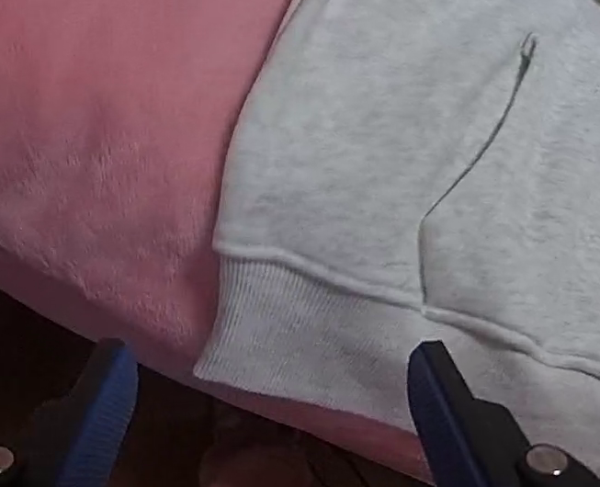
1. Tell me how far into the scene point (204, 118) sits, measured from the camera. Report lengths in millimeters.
235mm
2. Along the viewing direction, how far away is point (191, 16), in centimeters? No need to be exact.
24cm
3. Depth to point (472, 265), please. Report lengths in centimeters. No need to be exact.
24cm
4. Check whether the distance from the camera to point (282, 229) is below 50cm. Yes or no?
yes
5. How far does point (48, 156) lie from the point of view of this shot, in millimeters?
224mm
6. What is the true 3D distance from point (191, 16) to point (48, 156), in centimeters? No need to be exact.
9cm
